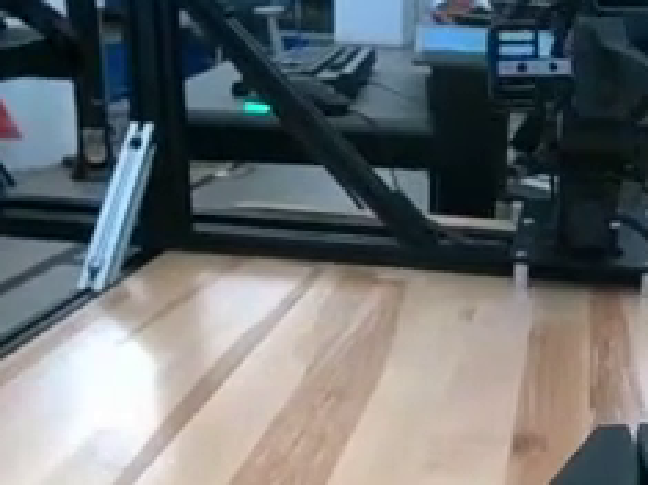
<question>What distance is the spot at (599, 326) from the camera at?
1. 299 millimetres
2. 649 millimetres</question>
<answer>2. 649 millimetres</answer>
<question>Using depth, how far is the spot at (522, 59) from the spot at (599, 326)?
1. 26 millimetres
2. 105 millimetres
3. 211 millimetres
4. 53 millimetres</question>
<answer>3. 211 millimetres</answer>
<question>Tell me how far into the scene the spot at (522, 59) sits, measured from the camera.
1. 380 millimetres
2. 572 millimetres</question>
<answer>2. 572 millimetres</answer>
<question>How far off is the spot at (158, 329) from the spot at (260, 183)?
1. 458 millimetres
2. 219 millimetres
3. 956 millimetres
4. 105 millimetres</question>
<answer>1. 458 millimetres</answer>
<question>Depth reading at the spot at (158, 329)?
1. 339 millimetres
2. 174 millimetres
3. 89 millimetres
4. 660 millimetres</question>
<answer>4. 660 millimetres</answer>
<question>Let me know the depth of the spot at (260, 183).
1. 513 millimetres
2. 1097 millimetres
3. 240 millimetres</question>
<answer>2. 1097 millimetres</answer>
